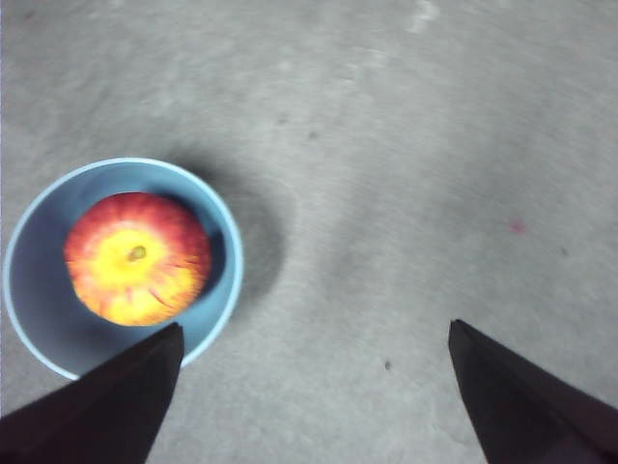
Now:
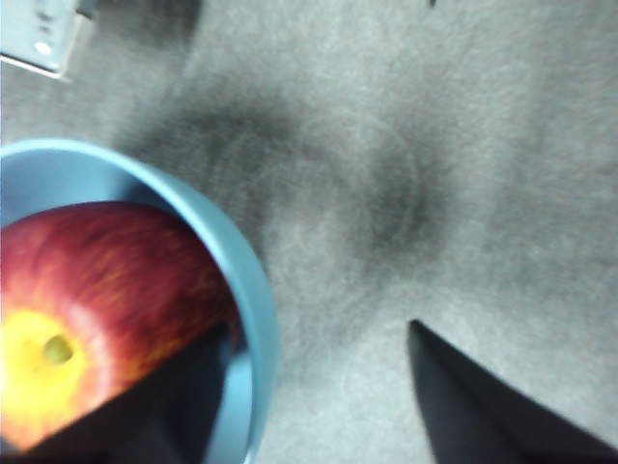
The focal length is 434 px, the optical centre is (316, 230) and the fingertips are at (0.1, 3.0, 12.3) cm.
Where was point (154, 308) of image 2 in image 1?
[190, 237]
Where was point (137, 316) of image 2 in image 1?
[185, 237]
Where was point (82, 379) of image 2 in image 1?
[156, 262]
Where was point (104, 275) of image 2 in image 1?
[170, 218]
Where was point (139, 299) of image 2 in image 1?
[186, 231]
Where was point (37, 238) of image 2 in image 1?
[139, 199]
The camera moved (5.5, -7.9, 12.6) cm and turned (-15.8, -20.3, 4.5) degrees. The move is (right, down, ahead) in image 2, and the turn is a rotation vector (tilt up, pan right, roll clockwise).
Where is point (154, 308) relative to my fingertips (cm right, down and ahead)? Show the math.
In image 1: (190, 237)
Lens distortion: small
Without the rotation = (190, 237) rotated by (15.8, 20.3, -4.5) degrees = (343, 120)
Shift in x = 343 - 154 = 189 px
Pixels from centre = 343 - 316 = 27 px
Depth = (focal length * move right - pixels from centre * move ahead) / shift = (434 * 5.5 - 27 * 12.6) / 189 = (2387 - 340.2) / 189 = 2046.8 / 189 = 10.8 cm
Right of the camera = (x - centre x) * depth / focal length = (154 - 316) * 10.8 / 434 = -4.0 cm
Down from the camera = (y - centre y) * depth / focal length = (308 - 230) * 10.8 / 434 = 1.9 cm
From the fingertips = (right, down, depth) - fingertips = (-4.0, 1.9, 10.8) - (0.1, 3.0, 12.3) = (-4.1, -1.1, -1.5) cm
Would closing now pinch that exact spot? maybe
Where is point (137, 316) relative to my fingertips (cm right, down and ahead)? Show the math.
In image 1: (185, 237)
Lens distortion: small
Without the rotation = (185, 237) rotated by (15.8, 20.3, -4.5) degrees = (338, 120)
Shift in x = 338 - 137 = 201 px
Pixels from centre = 338 - 316 = 22 px
Depth = (focal length * move right - pixels from centre * move ahead) / shift = (434 * 5.5 - 22 * 12.6) / 201 = (2387 - 277.2) / 201 = 2109.8 / 201 = 10.5 cm
Right of the camera = (x - centre x) * depth / focal length = (137 - 316) * 10.5 / 434 = -4.3 cm
Down from the camera = (y - centre y) * depth / focal length = (316 - 230) * 10.5 / 434 = 2.1 cm
From the fingertips = (right, down, depth) - fingertips = (-4.3, 2.1, 10.5) - (0.1, 3.0, 12.3) = (-4.4, -0.9, -1.8) cm
Would closing now pinch that exact spot? maybe
